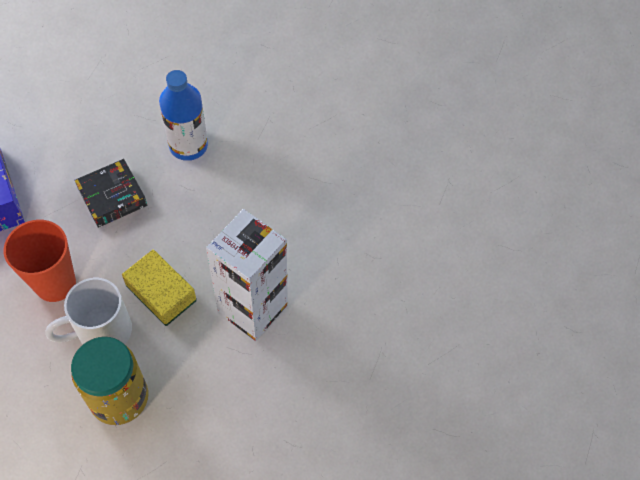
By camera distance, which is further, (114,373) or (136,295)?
(136,295)

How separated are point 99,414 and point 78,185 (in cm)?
37.3

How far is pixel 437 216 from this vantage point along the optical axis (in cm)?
138.1

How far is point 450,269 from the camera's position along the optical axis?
4.388 feet

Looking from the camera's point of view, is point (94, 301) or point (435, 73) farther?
point (435, 73)

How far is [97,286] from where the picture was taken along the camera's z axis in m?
1.232

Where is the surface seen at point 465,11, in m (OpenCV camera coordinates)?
(0.259, -0.407, 1.585)

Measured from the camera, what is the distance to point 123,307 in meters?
1.215

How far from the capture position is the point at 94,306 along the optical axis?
50.41 inches

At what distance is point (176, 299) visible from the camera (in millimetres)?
1260

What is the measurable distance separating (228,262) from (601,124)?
72.0 cm

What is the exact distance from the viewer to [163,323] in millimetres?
1278

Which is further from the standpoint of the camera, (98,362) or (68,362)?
(68,362)

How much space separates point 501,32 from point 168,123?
0.620 meters

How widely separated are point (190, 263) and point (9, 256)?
0.846 ft

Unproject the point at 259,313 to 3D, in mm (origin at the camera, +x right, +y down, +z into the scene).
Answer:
(-82, 100, 1211)

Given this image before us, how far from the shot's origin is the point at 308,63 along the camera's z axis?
1519 millimetres

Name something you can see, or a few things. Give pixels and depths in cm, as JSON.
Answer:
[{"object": "box", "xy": [249, 273], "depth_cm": 110.0}, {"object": "mug", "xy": [93, 311], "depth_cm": 128.5}]
